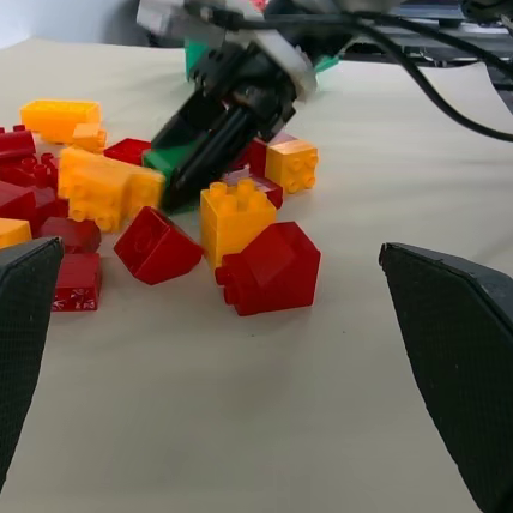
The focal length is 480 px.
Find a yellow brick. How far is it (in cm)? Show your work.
Pixel: (291, 160)
Opposite edges: (291, 140), (291, 193)
Apparent size = 193 − 140 = 53 px
True size ≈ 3.7 cm
Depth = focal length × true size ÷ apparent size = 480 × 3.7 ÷ 53 = 33.5 cm
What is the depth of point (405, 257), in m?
0.094
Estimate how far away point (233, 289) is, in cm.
23.1
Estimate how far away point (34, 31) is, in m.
0.852
